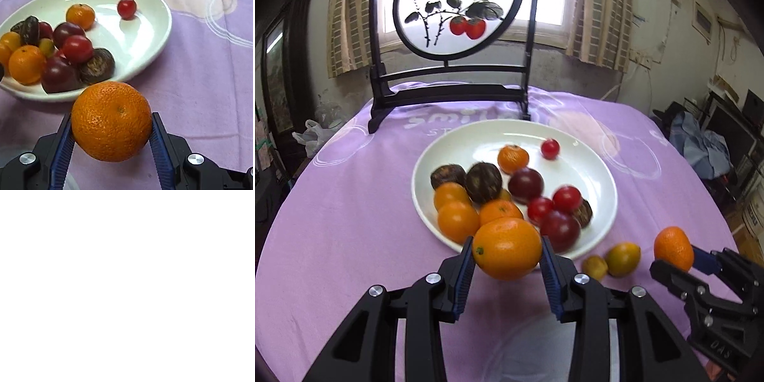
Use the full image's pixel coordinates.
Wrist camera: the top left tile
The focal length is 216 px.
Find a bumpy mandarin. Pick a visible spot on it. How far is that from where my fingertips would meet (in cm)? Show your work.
Where the fingertips would meet: pixel (114, 123), depth ≈ 12.9 cm
Bumpy mandarin: pixel (112, 120), depth ≈ 10.0 cm
Ahead = object depth - fingertip depth = 10.0 - 12.9 = -2.9 cm
Right of the fingertips ≈ -0.1 cm
Down from the fingertips ≈ -0.9 cm
Total distance = √(ahead² + right² + down²) = √((-2.9)² + (-0.1)² + (-0.9)²) = 3.0 cm
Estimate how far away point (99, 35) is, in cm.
29.4
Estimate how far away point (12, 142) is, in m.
0.196
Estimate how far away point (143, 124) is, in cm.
10.5
